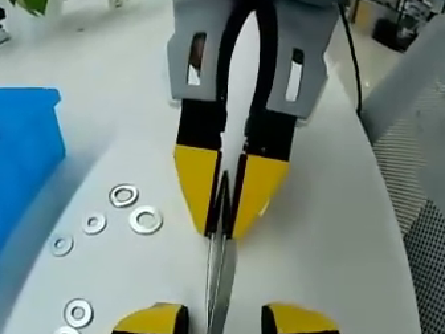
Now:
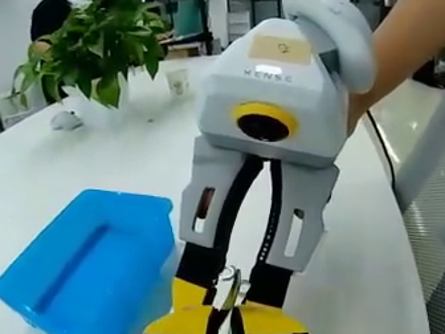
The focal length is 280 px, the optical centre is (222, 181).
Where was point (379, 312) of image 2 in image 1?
[350, 270]
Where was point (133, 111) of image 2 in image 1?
[63, 23]
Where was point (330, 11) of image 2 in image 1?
moved
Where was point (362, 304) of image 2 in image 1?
[325, 255]
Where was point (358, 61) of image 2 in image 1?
moved
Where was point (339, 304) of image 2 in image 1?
[292, 253]
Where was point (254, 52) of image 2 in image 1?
moved
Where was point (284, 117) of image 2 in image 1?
moved
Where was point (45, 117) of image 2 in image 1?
out of view
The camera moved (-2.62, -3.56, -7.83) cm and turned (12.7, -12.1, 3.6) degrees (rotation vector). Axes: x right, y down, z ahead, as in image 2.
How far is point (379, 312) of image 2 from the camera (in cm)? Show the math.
Same point in image 1: (350, 270)
Lens distortion: too large to triangulate
Depth by eye ≈ 19.0 cm
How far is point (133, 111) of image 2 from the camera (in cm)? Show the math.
Same point in image 1: (63, 23)
Lens distortion: too large to triangulate
Depth by eye ≈ 73.1 cm
